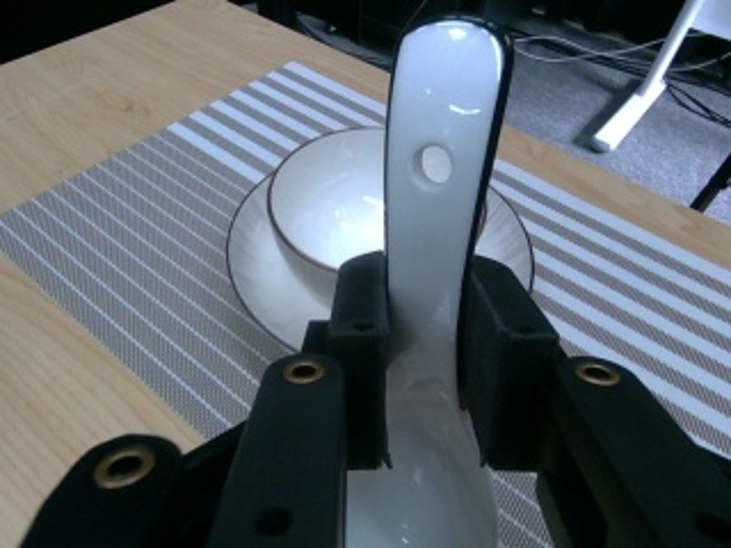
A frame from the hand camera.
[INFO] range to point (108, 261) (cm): 32
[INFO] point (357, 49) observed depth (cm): 161
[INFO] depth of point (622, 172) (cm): 137
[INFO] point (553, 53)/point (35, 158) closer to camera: point (35, 158)
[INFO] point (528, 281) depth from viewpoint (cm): 28
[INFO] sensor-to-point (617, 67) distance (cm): 174
